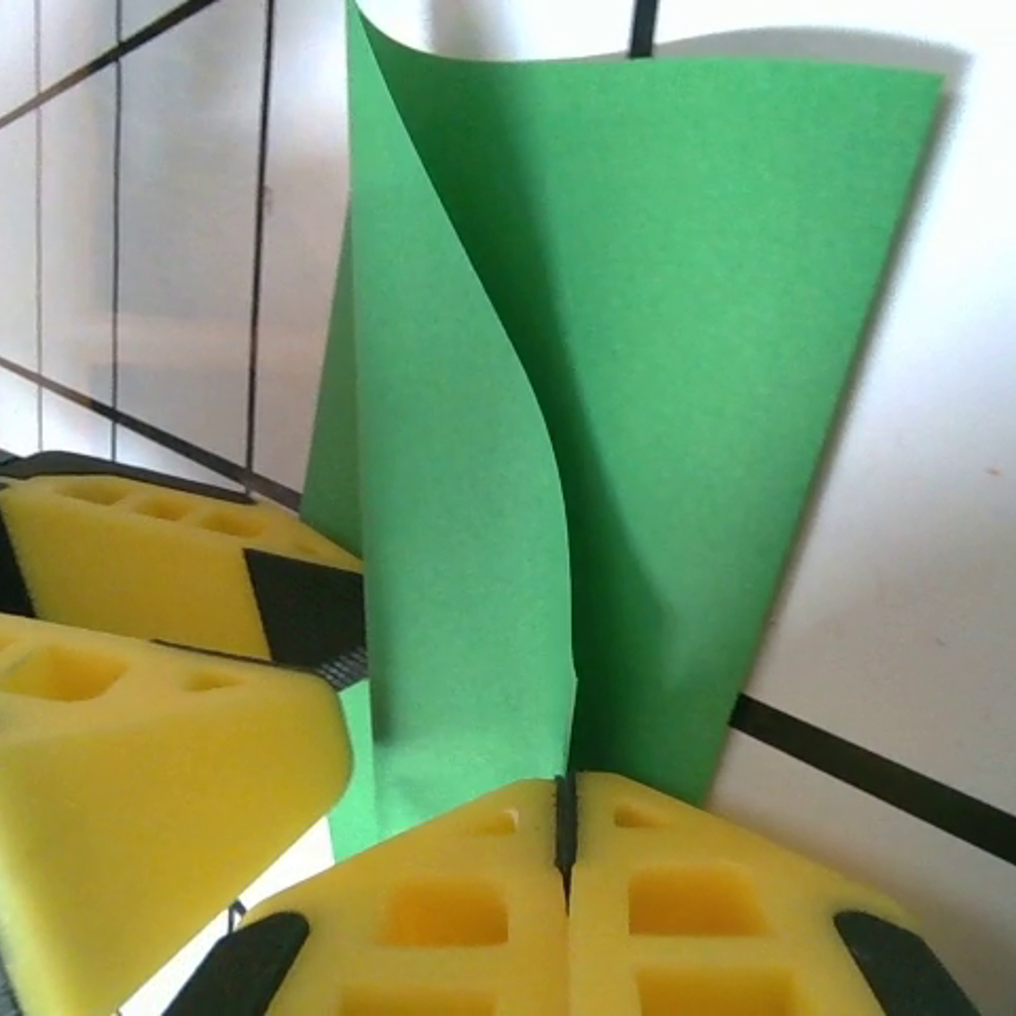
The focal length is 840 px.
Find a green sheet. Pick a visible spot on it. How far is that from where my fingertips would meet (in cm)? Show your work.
Where the fingertips would meet: pixel (568, 825), depth ≈ 9.3 cm
Green sheet: pixel (614, 265), depth ≈ 9.3 cm
Ahead = object depth - fingertip depth = 9.3 - 9.3 = 0.0 cm
Right of the fingertips ≈ 0.5 cm
Down from the fingertips ≈ -6.2 cm
Distance = √(ahead² + right² + down²) = √(0.0² + 0.5² + (-6.2)²) = 6.2 cm
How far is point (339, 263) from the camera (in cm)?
14.1
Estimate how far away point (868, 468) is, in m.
0.075
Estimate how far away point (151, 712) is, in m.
0.084
